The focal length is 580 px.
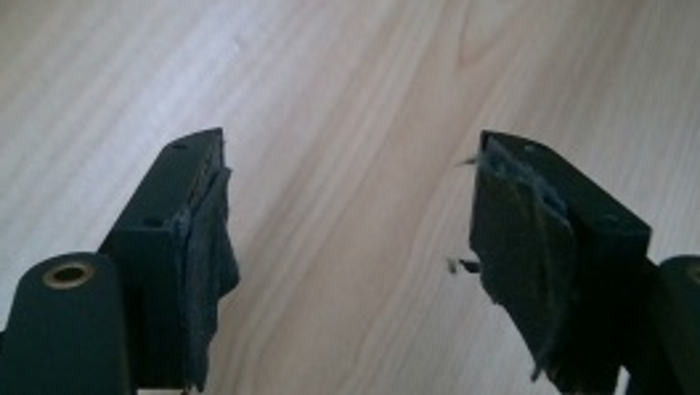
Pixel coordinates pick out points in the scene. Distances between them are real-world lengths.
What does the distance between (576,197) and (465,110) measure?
0.326 feet

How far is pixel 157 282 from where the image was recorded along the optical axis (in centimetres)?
7.4

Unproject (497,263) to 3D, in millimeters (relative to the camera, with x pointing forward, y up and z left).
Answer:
(104, -11, -25)

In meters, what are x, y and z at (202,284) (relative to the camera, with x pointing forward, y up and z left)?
(0.085, -0.013, 0.022)

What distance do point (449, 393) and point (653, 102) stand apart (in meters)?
0.120

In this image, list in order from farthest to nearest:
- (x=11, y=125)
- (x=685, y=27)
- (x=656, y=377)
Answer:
(x=685, y=27)
(x=11, y=125)
(x=656, y=377)

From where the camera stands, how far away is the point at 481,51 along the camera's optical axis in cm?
18.7

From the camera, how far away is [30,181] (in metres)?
0.139

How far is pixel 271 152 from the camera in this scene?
0.521 feet

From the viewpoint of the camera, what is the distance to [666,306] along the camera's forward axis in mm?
72

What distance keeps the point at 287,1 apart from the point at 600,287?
0.426ft

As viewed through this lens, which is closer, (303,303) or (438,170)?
(303,303)

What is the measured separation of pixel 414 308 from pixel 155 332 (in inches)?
3.66

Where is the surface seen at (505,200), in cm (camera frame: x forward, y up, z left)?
(10.0, 0.0, -2.6)

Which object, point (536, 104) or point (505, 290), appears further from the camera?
point (536, 104)

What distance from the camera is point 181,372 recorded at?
0.256ft

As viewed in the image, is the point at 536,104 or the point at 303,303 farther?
the point at 536,104

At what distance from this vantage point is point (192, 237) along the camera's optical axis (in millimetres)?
79

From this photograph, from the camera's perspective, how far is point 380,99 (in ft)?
0.565

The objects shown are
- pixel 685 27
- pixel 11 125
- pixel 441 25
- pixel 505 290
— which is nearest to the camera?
pixel 505 290

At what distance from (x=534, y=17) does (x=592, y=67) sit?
0.083 ft

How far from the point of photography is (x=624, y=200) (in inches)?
7.28

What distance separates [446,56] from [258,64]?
60mm
